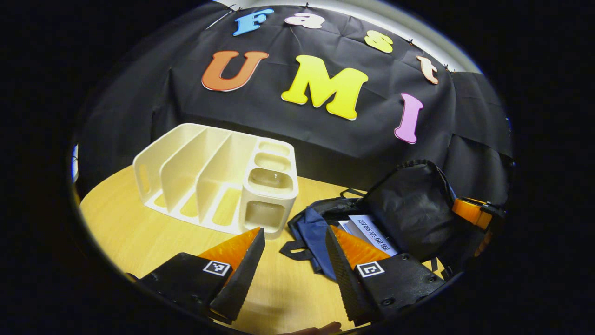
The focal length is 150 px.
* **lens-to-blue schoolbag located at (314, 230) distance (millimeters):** 309
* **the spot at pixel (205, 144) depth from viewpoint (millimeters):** 352
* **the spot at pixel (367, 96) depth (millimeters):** 558
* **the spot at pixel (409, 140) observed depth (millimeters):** 560
